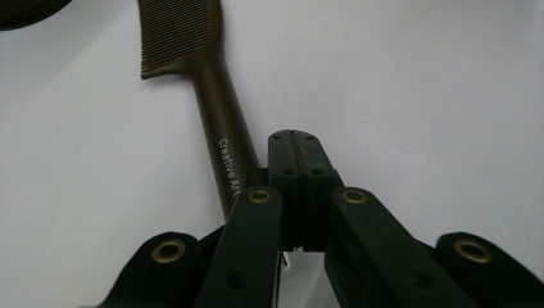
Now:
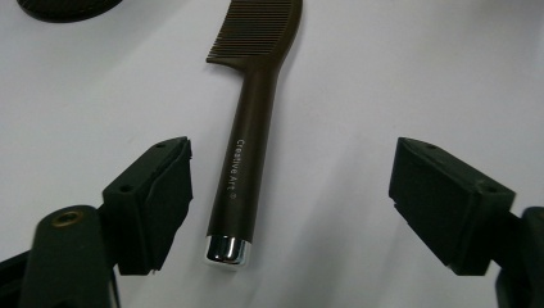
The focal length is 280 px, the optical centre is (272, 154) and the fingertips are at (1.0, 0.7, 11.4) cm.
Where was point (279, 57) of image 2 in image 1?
[217, 42]
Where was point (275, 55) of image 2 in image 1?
[213, 43]
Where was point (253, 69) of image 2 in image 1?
[198, 65]
